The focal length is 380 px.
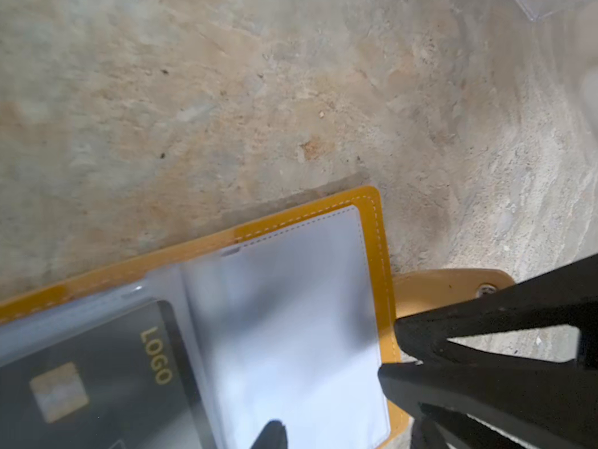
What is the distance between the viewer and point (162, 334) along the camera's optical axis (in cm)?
11.1

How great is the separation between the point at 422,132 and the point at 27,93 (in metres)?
0.133

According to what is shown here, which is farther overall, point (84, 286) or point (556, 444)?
point (84, 286)

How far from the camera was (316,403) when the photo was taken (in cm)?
14.1

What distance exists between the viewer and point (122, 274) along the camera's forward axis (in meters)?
0.107

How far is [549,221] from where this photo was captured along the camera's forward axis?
232mm

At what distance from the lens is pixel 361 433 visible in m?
0.155

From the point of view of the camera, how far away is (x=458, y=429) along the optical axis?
0.391 feet

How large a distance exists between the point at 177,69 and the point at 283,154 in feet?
0.125

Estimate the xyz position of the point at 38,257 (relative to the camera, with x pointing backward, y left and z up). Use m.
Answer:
(-0.099, 0.059, -0.007)

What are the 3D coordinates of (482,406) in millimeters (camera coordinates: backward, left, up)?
(-94, -48, -44)

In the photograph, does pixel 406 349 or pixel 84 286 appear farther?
pixel 406 349

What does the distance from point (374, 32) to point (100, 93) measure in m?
0.096

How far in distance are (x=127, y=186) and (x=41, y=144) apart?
0.76 inches

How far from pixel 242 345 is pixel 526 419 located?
0.081 meters

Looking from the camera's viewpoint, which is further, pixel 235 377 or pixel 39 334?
pixel 235 377

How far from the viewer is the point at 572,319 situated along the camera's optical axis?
9.9 centimetres

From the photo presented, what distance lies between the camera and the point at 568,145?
236 mm

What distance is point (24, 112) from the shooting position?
0.094 m

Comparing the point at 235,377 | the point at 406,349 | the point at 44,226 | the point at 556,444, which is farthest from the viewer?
the point at 406,349

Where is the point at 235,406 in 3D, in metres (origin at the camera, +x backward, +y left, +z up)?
(-0.124, 0.019, -0.053)

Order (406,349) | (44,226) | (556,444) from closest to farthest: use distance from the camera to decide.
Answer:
(556,444), (44,226), (406,349)

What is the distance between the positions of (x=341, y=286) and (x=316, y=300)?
1.2cm
